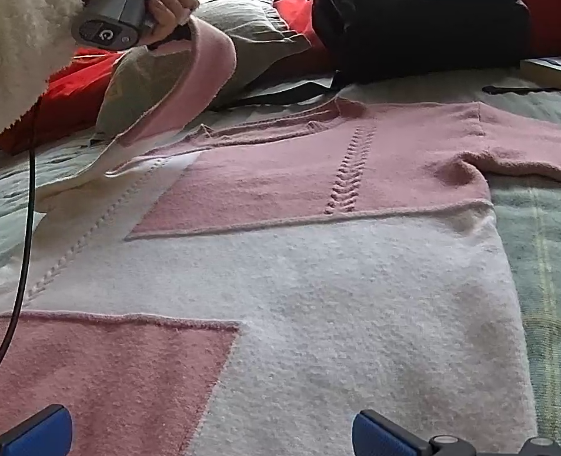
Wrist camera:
Is the surface at 519,345 more remote from the camera than the surface at 0,0? (Y/N) N
Estimate the camera's range to the surface at 280,199. Measure in centimeters. 33.9
Tell me the distance between the camera and the surface at 125,202. Measure in centimeters. 41.8
Need to know the nearer one: the surface at 381,380 or the surface at 344,285. surface at 381,380
depth of the surface at 199,436
Measure in centimeters. 16.9
Can you estimate how far the surface at 381,380 is from the surface at 280,199, in centimeters? 18.8
